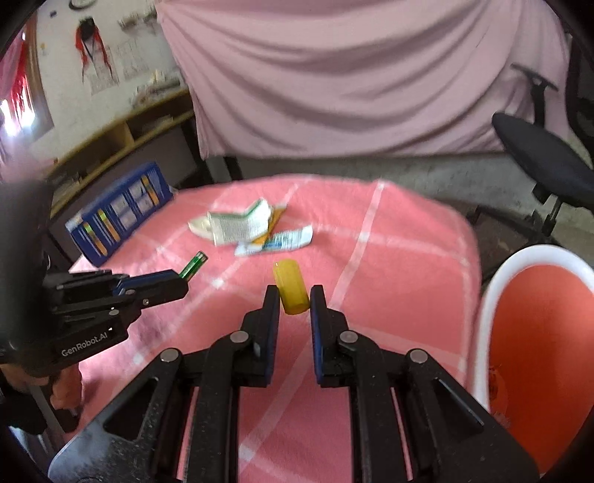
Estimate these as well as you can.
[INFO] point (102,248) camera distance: 24 centimeters
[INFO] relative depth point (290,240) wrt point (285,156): -82 centimeters
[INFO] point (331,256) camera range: 19 centimeters
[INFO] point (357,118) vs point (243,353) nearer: point (243,353)
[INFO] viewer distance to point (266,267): 20 centimeters
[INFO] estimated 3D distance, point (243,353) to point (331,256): 13 centimeters
